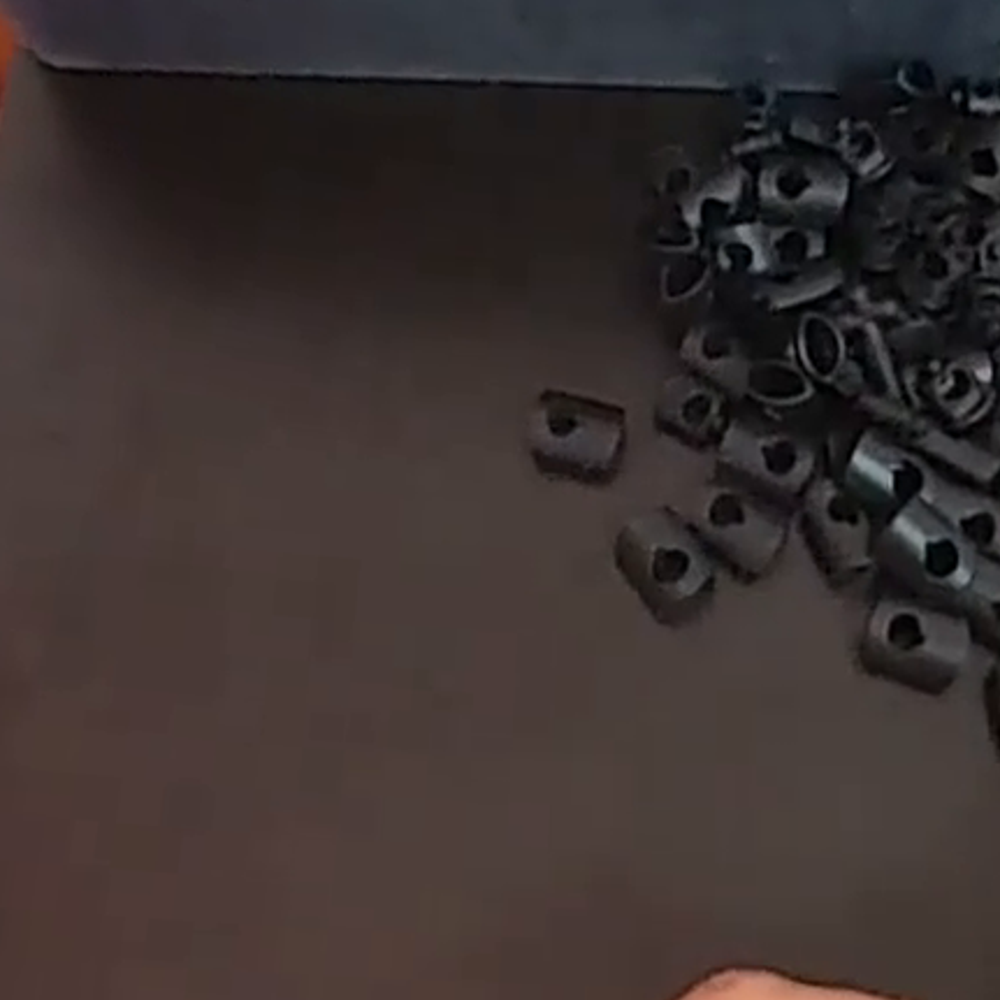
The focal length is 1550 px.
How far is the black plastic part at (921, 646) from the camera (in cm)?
31.5
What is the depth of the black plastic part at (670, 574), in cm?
32.2
